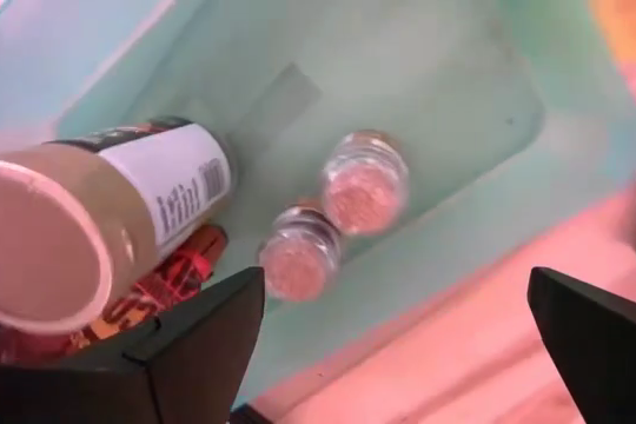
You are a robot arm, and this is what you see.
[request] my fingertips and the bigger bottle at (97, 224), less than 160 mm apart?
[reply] Yes.
